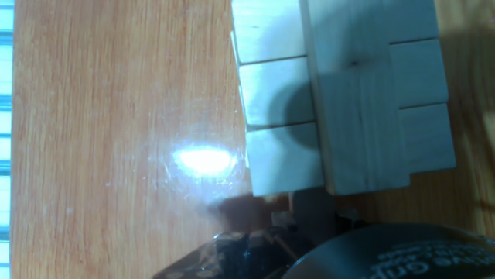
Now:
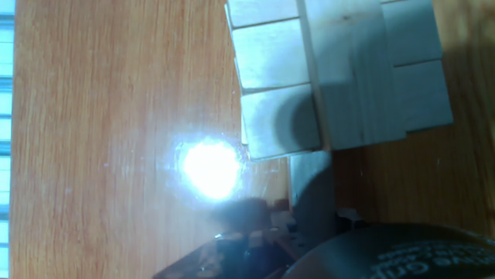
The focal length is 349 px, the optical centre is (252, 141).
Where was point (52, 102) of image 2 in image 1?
[52, 121]
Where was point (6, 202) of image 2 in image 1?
[6, 222]
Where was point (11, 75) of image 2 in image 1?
[10, 94]
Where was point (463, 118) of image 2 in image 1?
[466, 137]
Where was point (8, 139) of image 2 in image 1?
[8, 158]
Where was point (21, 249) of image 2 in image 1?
[22, 269]
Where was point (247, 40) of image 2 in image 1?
[253, 77]
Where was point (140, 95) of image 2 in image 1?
[141, 114]
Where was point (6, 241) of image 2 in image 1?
[7, 261]
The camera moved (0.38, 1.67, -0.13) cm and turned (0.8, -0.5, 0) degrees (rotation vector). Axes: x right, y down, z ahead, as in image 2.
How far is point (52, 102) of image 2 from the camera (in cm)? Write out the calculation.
Same point in image 1: (52, 121)
Lens distortion: small
With the camera's turn undone = (52, 121) rotated by (-0.8, 0.5, 0) degrees = (56, 126)
Parallax in y = 126 − 102 = 24 px
Pixels from centre = 126 − 141 = -15 px
Depth = (focal length × move down − pixels from centre × move ahead) ÷ parallax = (349 × 1.67 − (-15) × (-0.13)) ÷ 24 = (582.83 − 1.95) ÷ 24 = 580.88 ÷ 24 = 24.2 cm
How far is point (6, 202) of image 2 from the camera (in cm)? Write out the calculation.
Same point in image 1: (6, 222)
Lens distortion: small
With the camera's turn undone = (6, 222) rotated by (-0.8, 0.5, 0) degrees = (10, 227)
Parallax in y = 227 − 202 = 25 px
Pixels from centre = 227 − 141 = 86 px
Depth = (focal length × move down − pixels from centre × move ahead) ÷ parallax = (349 × 1.67 − 86 × (-0.13)) ÷ 25 = (582.83 − (-11.18)) ÷ 25 = 594.01 ÷ 25 = 23.8 cm
